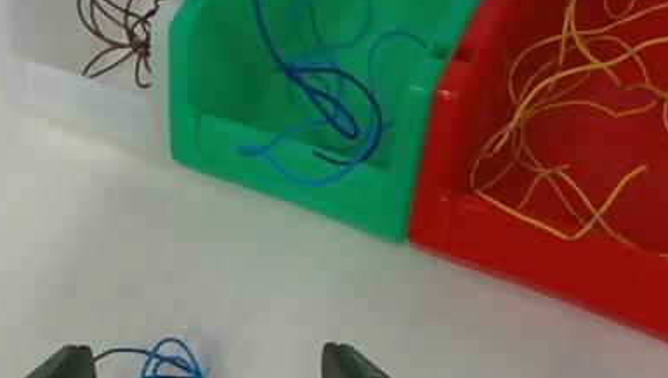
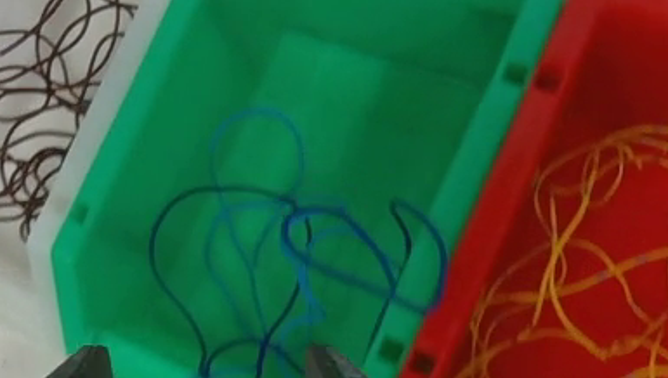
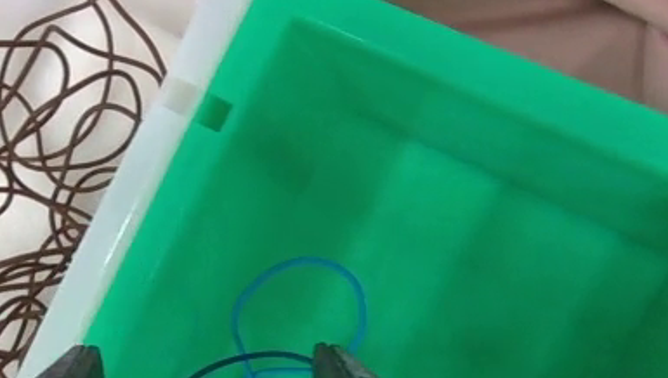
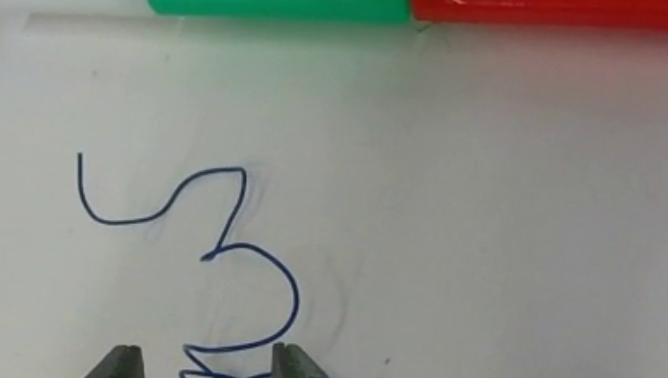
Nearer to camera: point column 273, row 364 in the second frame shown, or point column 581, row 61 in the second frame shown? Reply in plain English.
Point column 581, row 61 in the second frame shown sits closer.

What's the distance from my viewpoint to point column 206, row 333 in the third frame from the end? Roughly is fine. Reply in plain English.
I'd estimate 302 mm.

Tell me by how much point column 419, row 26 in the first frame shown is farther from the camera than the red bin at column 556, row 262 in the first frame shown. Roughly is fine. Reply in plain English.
108 mm, approximately.

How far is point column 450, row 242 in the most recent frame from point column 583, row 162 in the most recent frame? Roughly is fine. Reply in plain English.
Around 51 mm, point to point.

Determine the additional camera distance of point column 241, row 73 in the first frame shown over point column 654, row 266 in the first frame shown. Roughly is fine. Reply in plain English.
Looks like 102 mm.

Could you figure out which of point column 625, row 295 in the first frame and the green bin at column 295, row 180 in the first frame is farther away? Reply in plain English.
The green bin at column 295, row 180 in the first frame sits farther back.

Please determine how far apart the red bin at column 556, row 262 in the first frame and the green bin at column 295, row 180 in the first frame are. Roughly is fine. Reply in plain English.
Somewhere around 108 mm.

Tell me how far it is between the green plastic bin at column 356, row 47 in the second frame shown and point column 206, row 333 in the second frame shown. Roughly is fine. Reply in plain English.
Roughly 134 mm.

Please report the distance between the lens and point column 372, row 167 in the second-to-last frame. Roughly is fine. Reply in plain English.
I'd estimate 231 mm.

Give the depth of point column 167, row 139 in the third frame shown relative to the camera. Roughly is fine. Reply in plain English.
The camera is 164 mm from point column 167, row 139 in the third frame shown.

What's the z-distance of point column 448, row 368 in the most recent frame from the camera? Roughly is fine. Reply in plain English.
About 255 mm.

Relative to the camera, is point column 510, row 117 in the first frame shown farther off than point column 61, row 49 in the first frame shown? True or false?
False

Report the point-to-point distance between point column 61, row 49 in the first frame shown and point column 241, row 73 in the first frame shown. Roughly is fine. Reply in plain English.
Roughly 117 mm.

